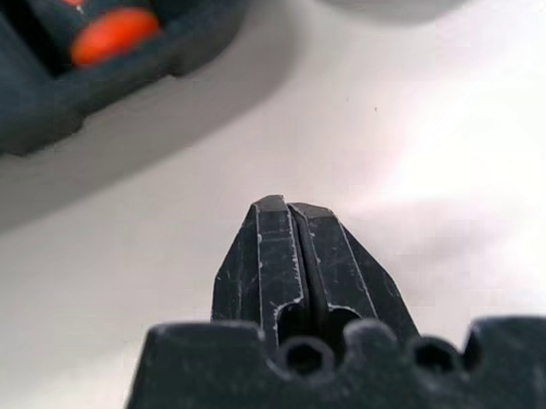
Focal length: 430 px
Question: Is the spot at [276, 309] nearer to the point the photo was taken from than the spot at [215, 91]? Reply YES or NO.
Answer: YES

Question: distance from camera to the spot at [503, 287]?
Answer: Roughly 0.112 m

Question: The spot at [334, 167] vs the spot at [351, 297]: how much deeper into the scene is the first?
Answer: Roughly 0.052 m

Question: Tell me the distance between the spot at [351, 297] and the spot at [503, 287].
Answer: Roughly 0.065 m

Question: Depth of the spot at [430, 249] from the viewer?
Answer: Roughly 0.112 m

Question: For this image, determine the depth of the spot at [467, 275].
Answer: Roughly 0.112 m

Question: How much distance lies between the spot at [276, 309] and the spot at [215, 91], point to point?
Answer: Roughly 0.074 m

